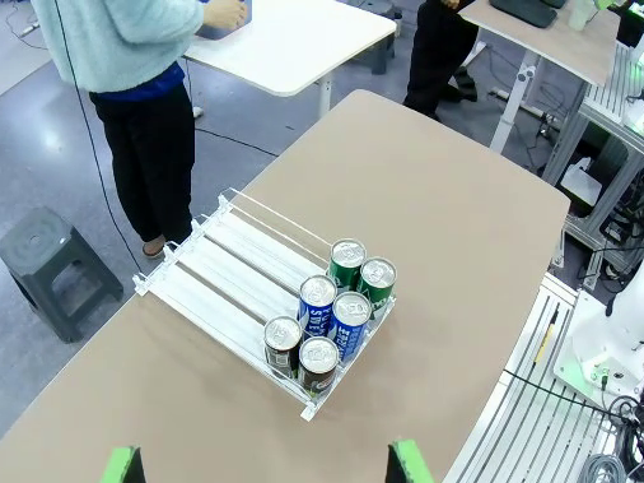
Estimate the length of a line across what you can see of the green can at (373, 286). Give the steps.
Physical size ≈ 4.7 cm
Edges: (360, 283), (392, 291)
Size in pixels = √((392 − 360)² + (291 − 283)²) = 33 px
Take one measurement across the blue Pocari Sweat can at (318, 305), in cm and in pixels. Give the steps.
Physical size ≈ 4.3 cm
Edges: (300, 304), (331, 306)
Size in pixels = √((331 − 300)² + (306 − 304)²) = 31 px
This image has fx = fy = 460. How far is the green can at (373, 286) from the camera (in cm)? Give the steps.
Distance from the camera = focal length × physical size ÷ size in pixels = 460 × 4.7 ÷ 33 = 65.5 cm
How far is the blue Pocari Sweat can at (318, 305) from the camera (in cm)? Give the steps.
Distance from the camera = focal length × physical size ÷ size in pixels = 460 × 4.3 ÷ 31 = 63.8 cm
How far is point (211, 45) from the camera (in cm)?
119.8
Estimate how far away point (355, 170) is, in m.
0.909
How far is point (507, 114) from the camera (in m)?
1.605
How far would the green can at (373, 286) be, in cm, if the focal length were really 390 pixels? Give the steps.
Distance from the camera = focal length × physical size ÷ size in pixels = 390 × 4.7 ÷ 33 = 55.5 cm
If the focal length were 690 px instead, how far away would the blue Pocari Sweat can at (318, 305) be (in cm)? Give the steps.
Distance from the camera = focal length × physical size ÷ size in pixels = 690 × 4.3 ÷ 31 = 95.7 cm
